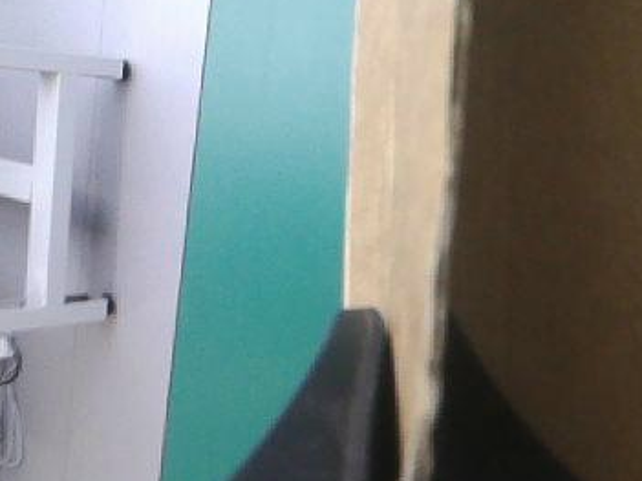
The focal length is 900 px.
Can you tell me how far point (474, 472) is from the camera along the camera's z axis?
0.080 meters

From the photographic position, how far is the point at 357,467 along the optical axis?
0.271ft

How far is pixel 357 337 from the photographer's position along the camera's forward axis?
0.354ft

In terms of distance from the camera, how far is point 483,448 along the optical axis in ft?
0.275

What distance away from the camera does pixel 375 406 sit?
0.312 ft

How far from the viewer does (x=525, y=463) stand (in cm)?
8.1

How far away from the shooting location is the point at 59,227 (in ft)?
5.328
